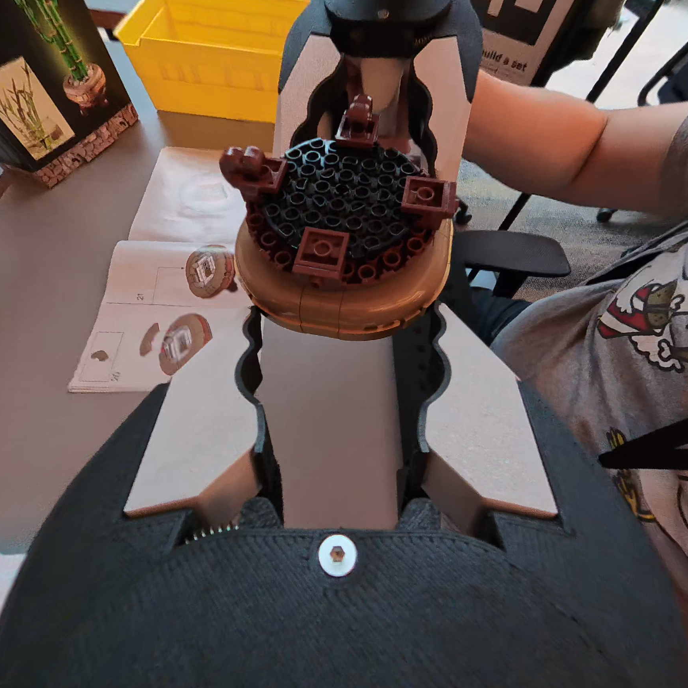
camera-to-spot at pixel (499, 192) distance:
162cm
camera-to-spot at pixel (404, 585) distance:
5cm
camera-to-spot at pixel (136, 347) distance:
33cm
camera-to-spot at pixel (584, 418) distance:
32cm
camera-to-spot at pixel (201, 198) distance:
44cm
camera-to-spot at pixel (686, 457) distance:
24cm
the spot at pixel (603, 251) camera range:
147cm
